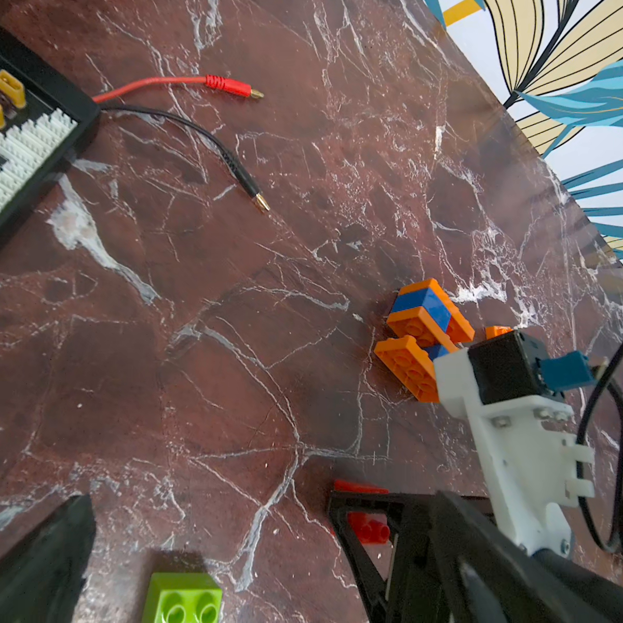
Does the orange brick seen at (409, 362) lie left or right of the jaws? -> right
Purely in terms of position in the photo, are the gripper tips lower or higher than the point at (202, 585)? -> higher
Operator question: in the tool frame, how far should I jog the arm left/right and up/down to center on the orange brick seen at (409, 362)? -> 4.5 in right / 2.6 in down
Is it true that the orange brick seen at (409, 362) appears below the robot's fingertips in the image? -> no
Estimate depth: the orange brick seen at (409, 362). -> 10.5 in
